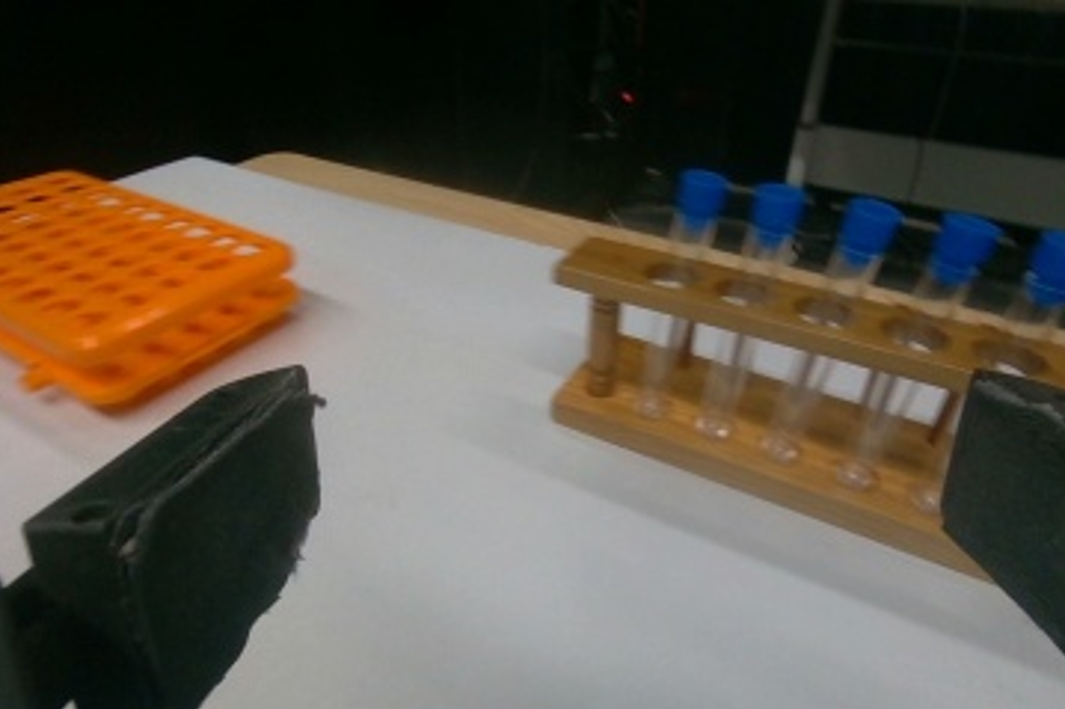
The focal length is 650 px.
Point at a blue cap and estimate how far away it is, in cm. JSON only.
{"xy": [968, 238], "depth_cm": 20.2}
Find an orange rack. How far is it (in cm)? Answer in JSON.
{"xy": [117, 289], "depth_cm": 32.6}
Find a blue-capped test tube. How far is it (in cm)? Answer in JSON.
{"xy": [870, 215], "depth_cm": 21.1}
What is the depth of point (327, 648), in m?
0.218
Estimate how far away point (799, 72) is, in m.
1.750
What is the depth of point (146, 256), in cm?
34.9
